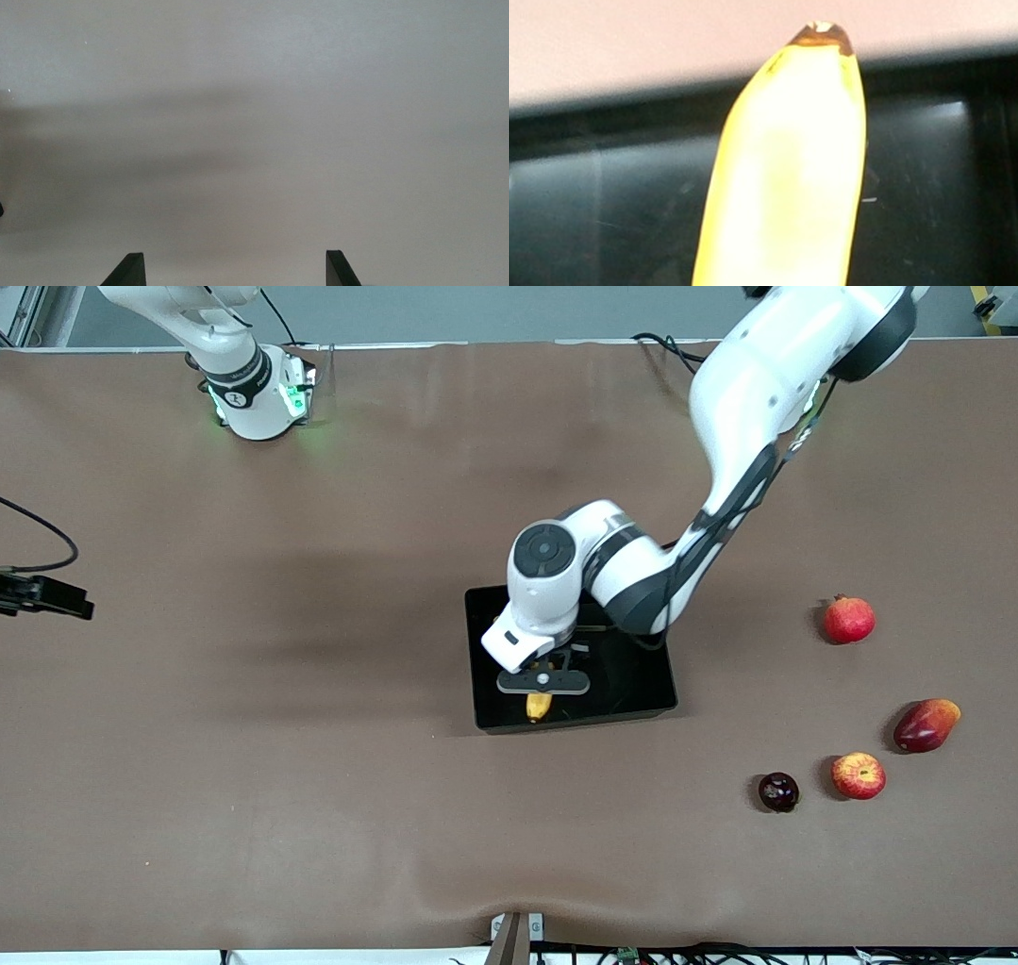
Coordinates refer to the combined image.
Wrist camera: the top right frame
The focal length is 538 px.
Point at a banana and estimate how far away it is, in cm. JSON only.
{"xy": [776, 227], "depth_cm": 11.8}
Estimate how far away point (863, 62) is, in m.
0.182
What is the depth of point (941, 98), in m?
0.255
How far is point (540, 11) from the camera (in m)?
0.263
